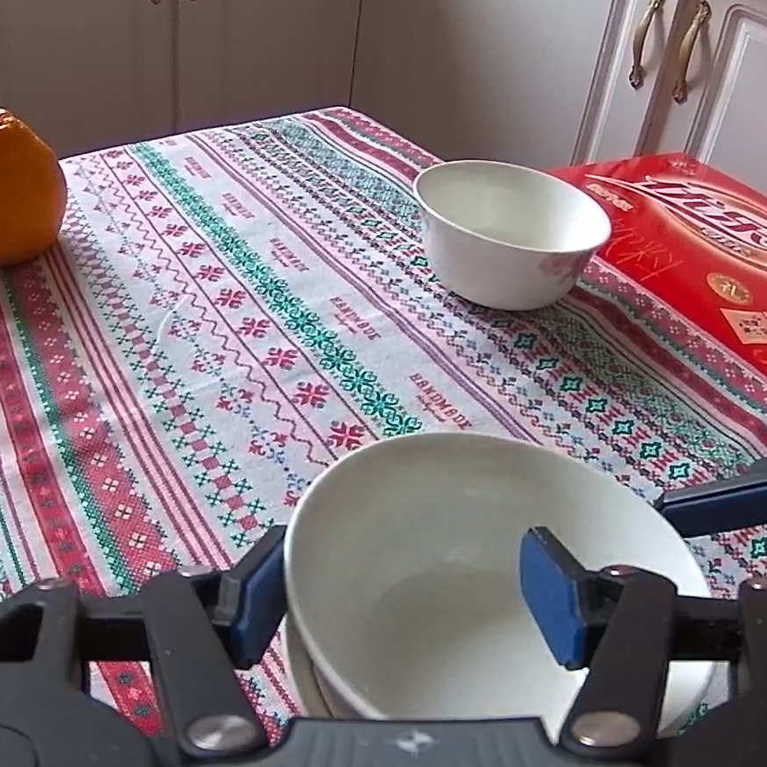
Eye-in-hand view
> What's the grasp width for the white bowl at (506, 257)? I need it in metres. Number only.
0.087
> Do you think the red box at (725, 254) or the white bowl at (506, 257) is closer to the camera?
white bowl
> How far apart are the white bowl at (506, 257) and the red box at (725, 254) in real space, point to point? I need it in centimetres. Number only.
28.0
